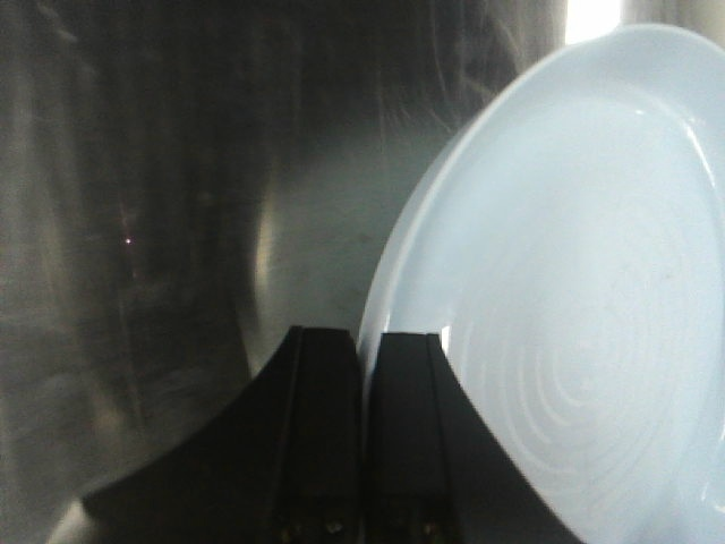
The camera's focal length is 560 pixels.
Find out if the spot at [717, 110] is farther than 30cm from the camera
No.
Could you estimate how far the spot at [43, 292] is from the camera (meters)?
Approx. 0.161m.
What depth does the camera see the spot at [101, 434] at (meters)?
Approx. 0.166m.
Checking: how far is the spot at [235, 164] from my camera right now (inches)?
Approx. 7.2in.
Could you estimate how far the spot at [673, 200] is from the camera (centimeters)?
Approx. 16.4cm.
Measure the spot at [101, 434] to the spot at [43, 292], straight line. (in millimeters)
Approx. 45mm.
